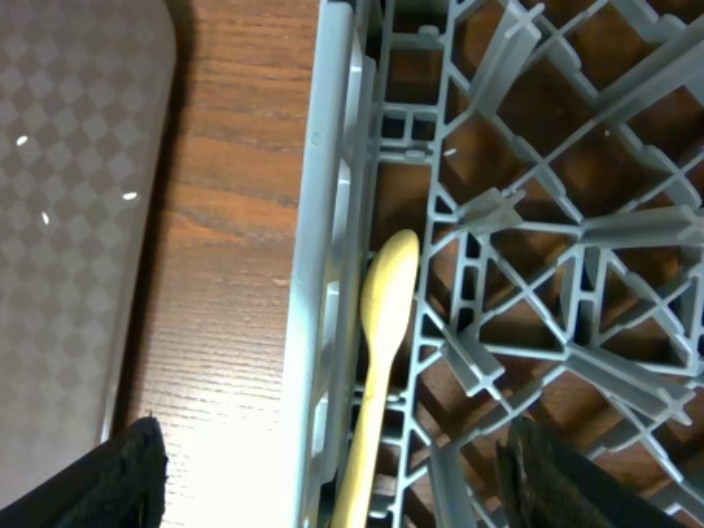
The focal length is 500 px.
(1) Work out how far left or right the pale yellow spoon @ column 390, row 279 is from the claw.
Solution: 1.0 inches to the right
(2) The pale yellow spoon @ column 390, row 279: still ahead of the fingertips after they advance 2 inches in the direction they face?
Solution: Yes
